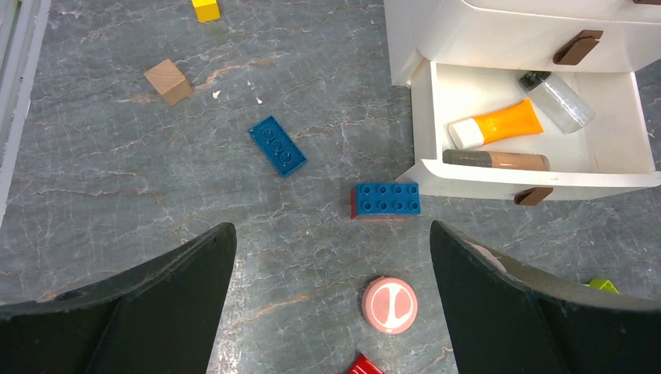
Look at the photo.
If a sideways scanning beam hits the pink disc after the blue brick at pixel (288,159), is it travelling toward the right or left?
Options: right | left
-> right
From the camera's angle, does the pink disc head right if it's pushed at the blue brick at pixel (288,159)?
Options: yes | no
-> no
